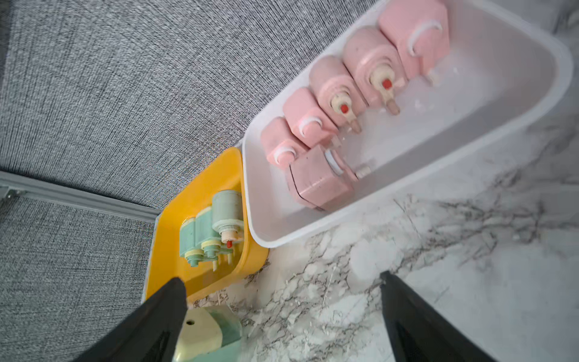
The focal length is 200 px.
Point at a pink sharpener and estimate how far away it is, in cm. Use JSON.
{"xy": [340, 100], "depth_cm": 27.5}
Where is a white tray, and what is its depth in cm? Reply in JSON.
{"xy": [501, 78], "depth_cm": 22.6}
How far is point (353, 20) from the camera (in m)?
0.41
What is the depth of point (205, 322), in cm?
21.6
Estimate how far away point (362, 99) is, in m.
0.30
